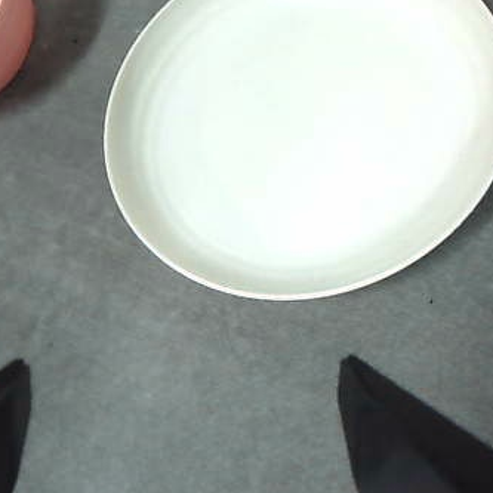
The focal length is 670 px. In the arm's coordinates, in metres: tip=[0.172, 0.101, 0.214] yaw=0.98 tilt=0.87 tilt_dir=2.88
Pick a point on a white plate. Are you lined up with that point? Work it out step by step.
White plate: at (311, 110)
Going straight down, the gripper lands at: (341, 470)
Offset right in the image ≈ 0.002 m
Offset up in the image ≈ 0.176 m
Image right, in the arm's axes = (cos(yaw), sin(yaw)) = (cos(0.98), sin(0.98)) = (0.557, 0.830)
Image up, in the arm's axes = (-sin(yaw), cos(yaw)) = (-0.830, 0.557)
Move = offset right × image right + offset up × image up = 0.002 × (0.557, 0.830) + 0.176 × (-0.830, 0.557) = (-0.145, 0.100) m
Goal = tip + move = (0.172, 0.101) + (-0.145, 0.100) = (0.027, 0.201) m
Distance to move = √((-0.145)² + 0.100²) = 0.176 m
Lined up (within 0.02 m)? 0.176 ≥ 0.02, so no
